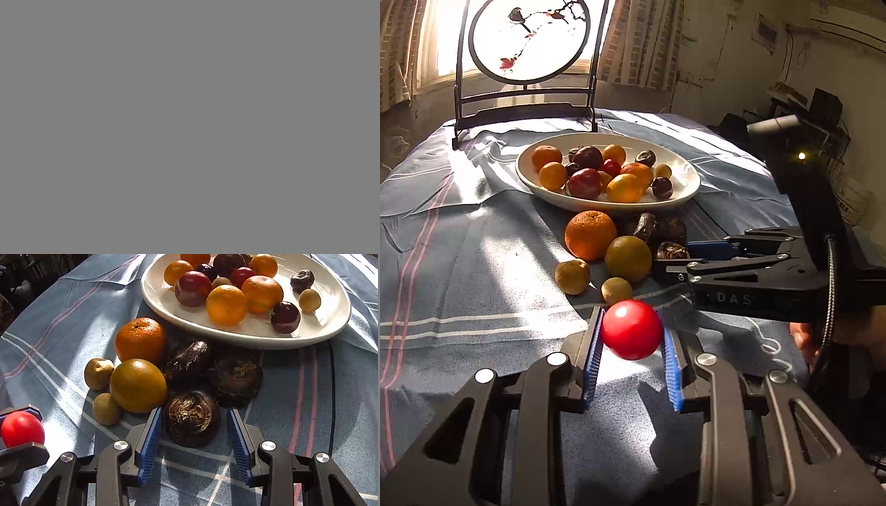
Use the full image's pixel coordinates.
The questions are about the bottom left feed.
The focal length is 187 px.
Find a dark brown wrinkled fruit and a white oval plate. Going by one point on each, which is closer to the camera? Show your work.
Dark brown wrinkled fruit: pixel (192, 417), depth ≈ 10.8 cm
White oval plate: pixel (328, 321), depth ≈ 15.6 cm
Comparison: 10.8 < 15.6
Closer to the camera: dark brown wrinkled fruit
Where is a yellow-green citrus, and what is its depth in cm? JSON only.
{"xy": [137, 386], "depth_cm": 11.4}
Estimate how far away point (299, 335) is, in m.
0.16
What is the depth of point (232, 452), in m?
0.11
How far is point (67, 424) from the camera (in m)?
0.13
